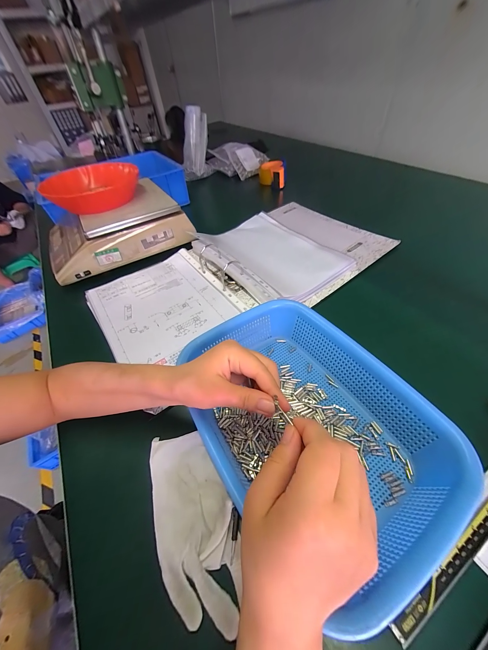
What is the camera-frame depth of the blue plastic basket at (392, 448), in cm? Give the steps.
Edge pixels: (221, 323), (416, 597)
Physical size parallel to the image plane ≈ 40.2 cm
Size in the image = √((416 − 221)² + (597 − 323)²) = 336 px
Focal length ≈ 230 px
Distance from the camera = focal length × physical size / size in the image = 230 × 40.2 / 336 = 27.5 cm
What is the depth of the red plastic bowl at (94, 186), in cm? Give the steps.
Edge pixels: (37, 191), (139, 173)
Physical size parallel to the image plane ≈ 23.0 cm
Size in the image = √((139 − 37)² + (191 − 173)²) = 104 px
Distance from the camera = focal length × physical size / size in the image = 230 × 23.0 / 104 = 50.9 cm
